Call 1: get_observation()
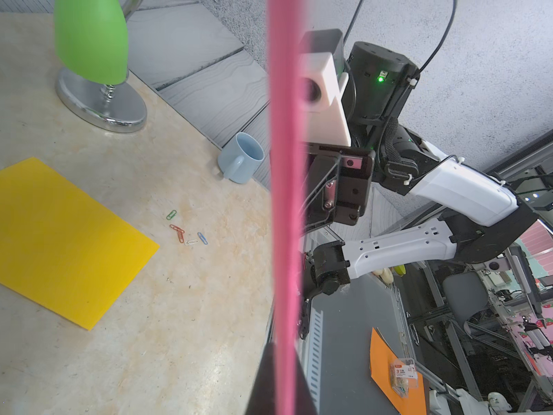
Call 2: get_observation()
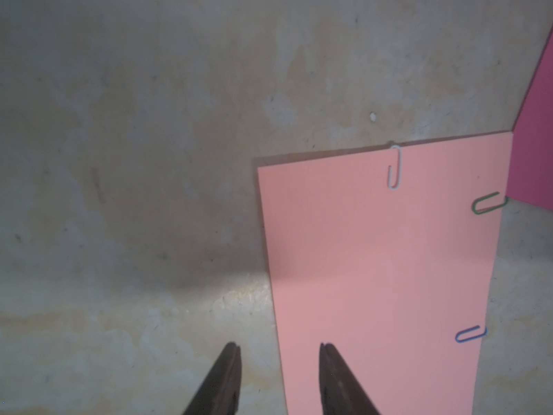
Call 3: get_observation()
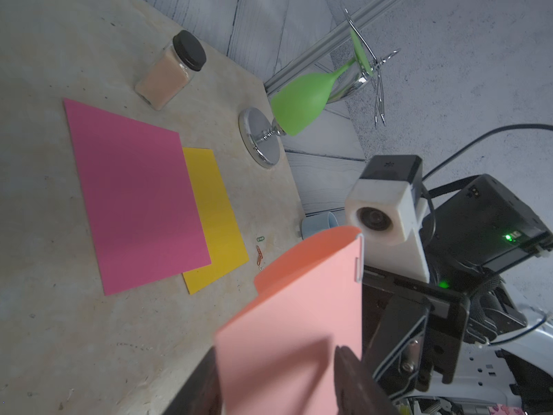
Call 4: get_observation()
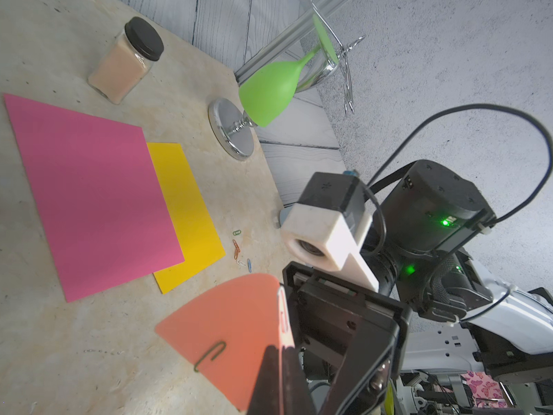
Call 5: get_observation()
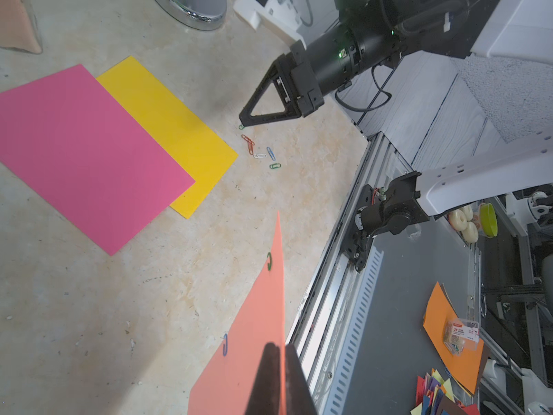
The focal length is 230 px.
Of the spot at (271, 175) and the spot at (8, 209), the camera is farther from the spot at (271, 175).
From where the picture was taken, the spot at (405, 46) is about 257 millimeters away.
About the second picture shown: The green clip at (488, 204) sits 140 millimeters from the camera.
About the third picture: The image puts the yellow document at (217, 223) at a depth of 397 millimeters.
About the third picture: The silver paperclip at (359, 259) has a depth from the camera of 97 millimeters.
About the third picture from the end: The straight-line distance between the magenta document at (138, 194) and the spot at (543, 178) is 831 millimeters.
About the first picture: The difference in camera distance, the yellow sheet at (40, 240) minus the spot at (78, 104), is -123 millimeters.
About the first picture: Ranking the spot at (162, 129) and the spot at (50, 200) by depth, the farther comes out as the spot at (162, 129).
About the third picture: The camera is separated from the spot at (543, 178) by 545 millimeters.
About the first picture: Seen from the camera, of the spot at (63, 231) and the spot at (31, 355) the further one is the spot at (63, 231).
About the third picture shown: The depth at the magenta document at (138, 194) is 293 millimeters.
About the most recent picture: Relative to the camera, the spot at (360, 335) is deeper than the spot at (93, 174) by 150 millimeters.
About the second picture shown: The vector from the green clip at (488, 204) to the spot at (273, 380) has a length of 161 millimeters.
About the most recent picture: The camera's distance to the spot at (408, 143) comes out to 693 millimeters.
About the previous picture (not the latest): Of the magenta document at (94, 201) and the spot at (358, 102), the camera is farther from the spot at (358, 102).
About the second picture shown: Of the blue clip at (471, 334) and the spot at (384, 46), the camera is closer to the spot at (384, 46).
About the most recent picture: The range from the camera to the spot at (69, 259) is 255 millimeters.
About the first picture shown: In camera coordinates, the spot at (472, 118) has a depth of 591 millimeters.
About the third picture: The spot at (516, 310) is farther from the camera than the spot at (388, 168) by 100 millimeters.
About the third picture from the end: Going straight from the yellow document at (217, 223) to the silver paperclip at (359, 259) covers 329 millimeters.
